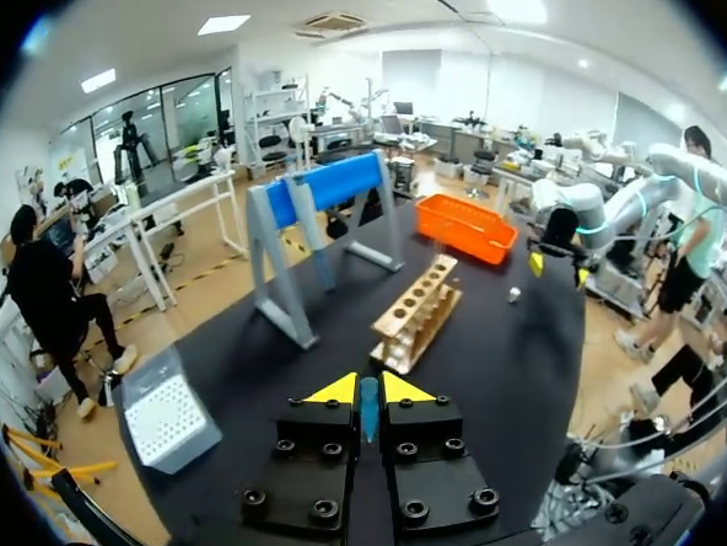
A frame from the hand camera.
From the viewpoint of this photo, the spot at pixel (545, 175) is 1.54 metres away.
For the spot at pixel (259, 331) versus the spot at pixel (479, 117), the deeper object is the spot at pixel (479, 117).
The spot at pixel (226, 314) and the spot at pixel (360, 75) are 6.39 metres apart.
In terms of distance to the camera, between the spot at pixel (289, 376) and the spot at pixel (494, 294) the larger belongs to the spot at pixel (494, 294).
The distance from the camera to the spot at pixel (360, 75) is 4.82 metres.
Along the camera's viewing axis, the spot at pixel (226, 314) is 0.50 metres out.
The spot at pixel (494, 294) lies at a distance from the spot at pixel (545, 175) of about 1.67 metres.
